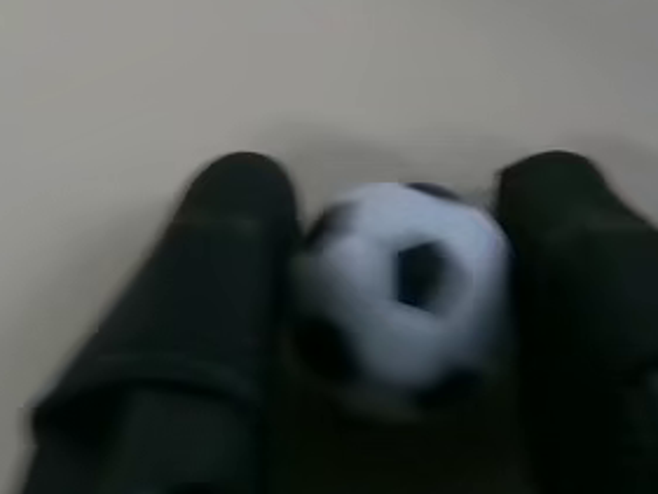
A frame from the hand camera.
Prompt: Work out how far the spot at pixel (443, 293) is from the camera's viewpoint.
Response: Roughly 3.2 in from the viewpoint.

Prompt: how far away is the soccer ball at (399, 293) from the camera in this shot
Write NOT_FOUND for anything that's not in the picture.
Response: The depth is 3.3 in.

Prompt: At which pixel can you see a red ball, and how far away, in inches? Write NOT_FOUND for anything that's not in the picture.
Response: NOT_FOUND

